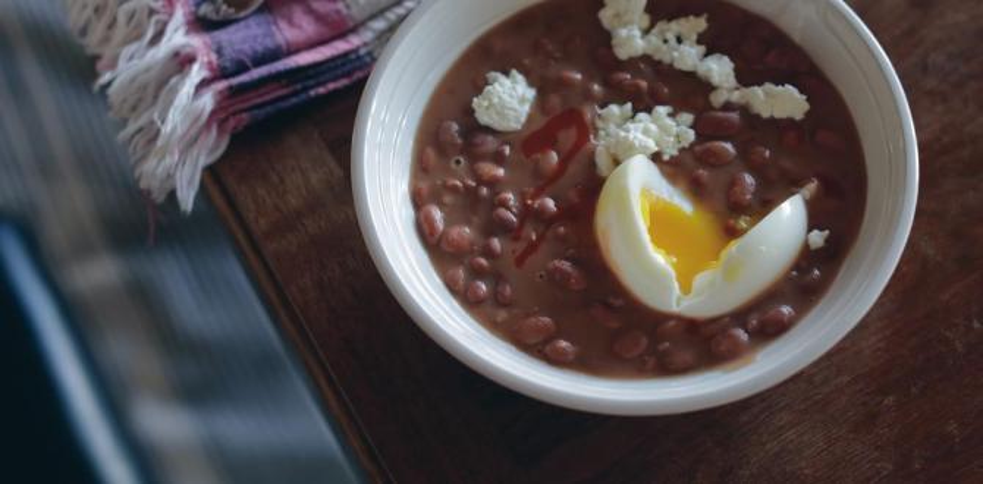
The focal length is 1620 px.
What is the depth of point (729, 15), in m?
0.487
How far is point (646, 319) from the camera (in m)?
0.455
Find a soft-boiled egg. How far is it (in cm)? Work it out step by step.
Pixel: (690, 245)
Edge pixels: (594, 219), (787, 272)
Apparent size = √((787 − 594)² + (272 − 219)²) = 200 px
True size ≈ 5.6 cm
Depth = focal length × true size ÷ apparent size = 1620 × 5.6 ÷ 200 = 45.4 cm
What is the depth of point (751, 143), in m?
0.473
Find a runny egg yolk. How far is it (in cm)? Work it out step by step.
Pixel: (682, 236)
Edge pixels: (643, 192), (712, 267)
Apparent size = √((712 − 643)² + (267 − 192)²) = 102 px
True size ≈ 2.9 cm
Depth = focal length × true size ÷ apparent size = 1620 × 2.9 ÷ 102 = 46.1 cm
